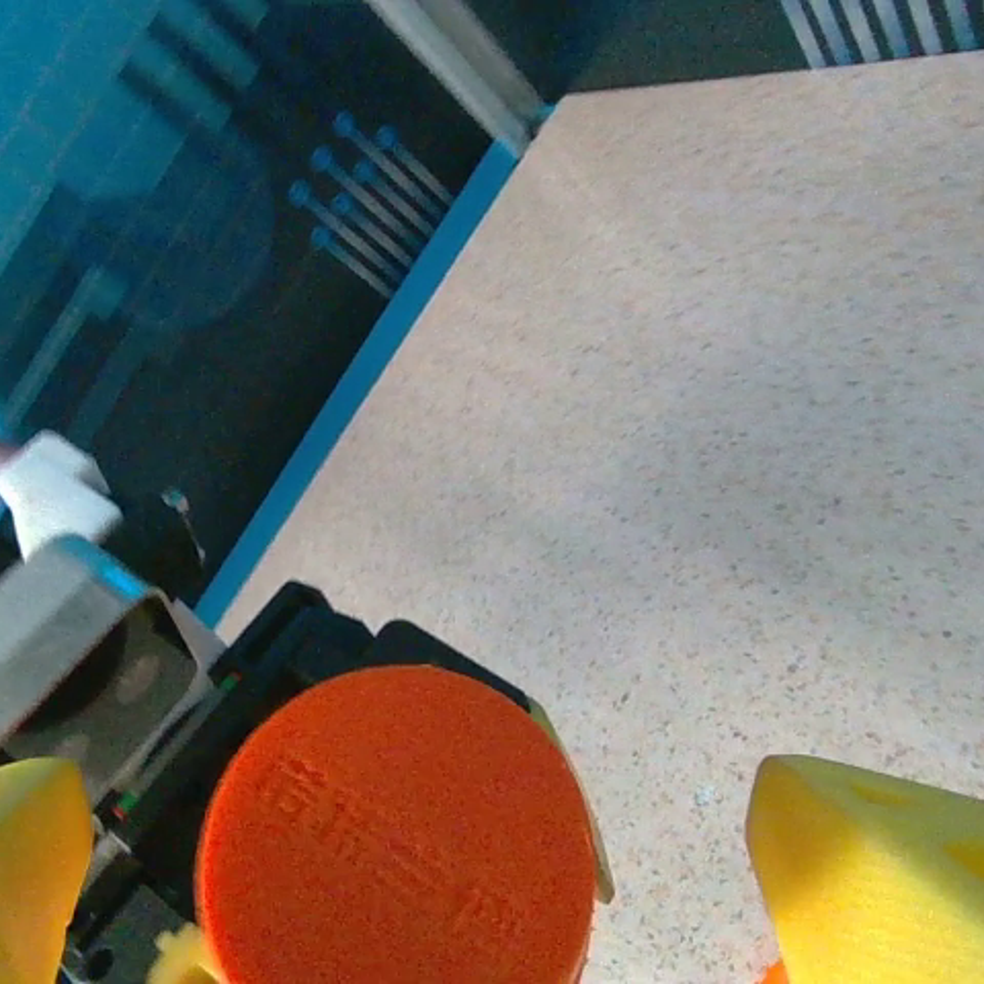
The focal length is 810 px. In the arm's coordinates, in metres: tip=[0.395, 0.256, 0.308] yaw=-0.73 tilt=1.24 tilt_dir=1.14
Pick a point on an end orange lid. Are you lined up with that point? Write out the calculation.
End orange lid: pixel (394, 835)
Where the gripper would land, going straight down: (427, 802)
Error right in the image ≈ -0.004 m
Error up in the image ≈ -0.003 m
Image right, in the arm's axes = (cos(yaw), sin(yaw)) = (cos(-0.73), sin(-0.73)) = (0.745, -0.667)
Image up, in the arm's axes = (-sin(yaw), cos(yaw)) = (0.667, 0.745)
Move = error right * image right + error up * image up = -0.004 * (0.745, -0.667) + (-0.003) * (0.667, 0.745) = (-0.005, 0.000) m
Goal = tip + move = (0.395, 0.256) + (-0.005, 0.000) = (0.390, 0.256) m
Length of the move = sqrt((-0.005)^2 + 0.000^2) = 0.005 m
Lined up (within 0.02 m)? 0.005 < 0.02, so yes
